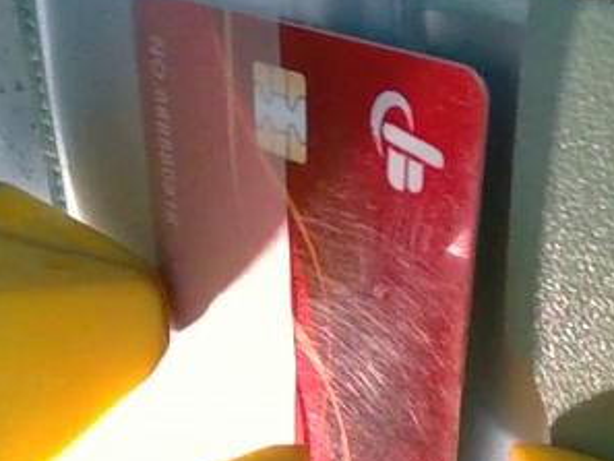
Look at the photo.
Which is at a greater distance from the camera, the spot at [44, 263] or the spot at [488, 77]?
Answer: The spot at [44, 263].
Say the depth of the red credit card at [383, 300].
Answer: 93 millimeters.
Which one's further back, the spot at [133, 145] or the spot at [331, 60]?
Answer: The spot at [133, 145].
Do you think the spot at [273, 242] or the spot at [457, 255] is closer to the camera?
Answer: The spot at [457, 255].
how far between the red credit card at [383, 300] and the spot at [331, 60]
Answer: 28 millimeters.
